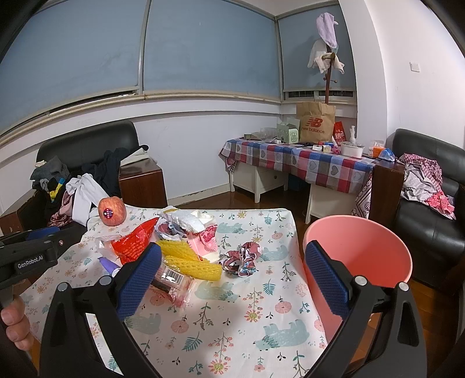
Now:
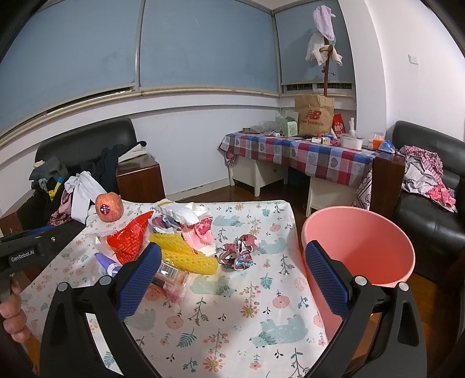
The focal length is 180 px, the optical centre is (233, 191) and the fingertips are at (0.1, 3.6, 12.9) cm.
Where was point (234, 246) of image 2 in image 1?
[238, 253]
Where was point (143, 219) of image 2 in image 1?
[148, 225]
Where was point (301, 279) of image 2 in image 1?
[302, 285]
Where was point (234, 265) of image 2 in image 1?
[238, 272]
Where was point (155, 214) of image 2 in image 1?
[161, 221]
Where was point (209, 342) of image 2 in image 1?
[215, 346]
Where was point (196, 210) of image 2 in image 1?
[201, 217]
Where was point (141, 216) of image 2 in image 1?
[147, 222]
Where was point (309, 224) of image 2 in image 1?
[310, 233]
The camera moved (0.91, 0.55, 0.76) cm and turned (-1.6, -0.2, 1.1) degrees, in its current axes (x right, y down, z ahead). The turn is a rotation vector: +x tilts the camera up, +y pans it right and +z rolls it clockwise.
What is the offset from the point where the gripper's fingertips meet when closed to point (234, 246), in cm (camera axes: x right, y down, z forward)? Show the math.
In image 1: (238, 253)
Lens distortion: small
With the camera's turn undone = (238, 253) rotated by (1.6, 0.2, -1.1) degrees = (240, 247)
Parallax in x = 240 - 234 = 6 px, too small to triangulate
Estimated depth ≈ 27.9 cm
Right of the camera ≈ 0.2 cm
Down from the camera ≈ 8.8 cm
Offset = (right, down, depth) - fingertips = (0.2, 8.8, 27.9) - (0.1, 3.6, 12.9) = (0.1, 5.2, 15.0) cm
Is that point where the fingertips would close? no
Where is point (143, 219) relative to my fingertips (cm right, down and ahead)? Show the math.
In image 1: (148, 225)
Lens distortion: too large to triangulate
Estimated depth ≈ 26.4 cm
Right of the camera ≈ -14.7 cm
Down from the camera ≈ 4.5 cm
Offset = (right, down, depth) - fingertips = (-14.7, 4.5, 26.4) - (0.1, 3.6, 12.9) = (-14.8, 0.9, 13.5) cm
Is that point where the fingertips would close? no
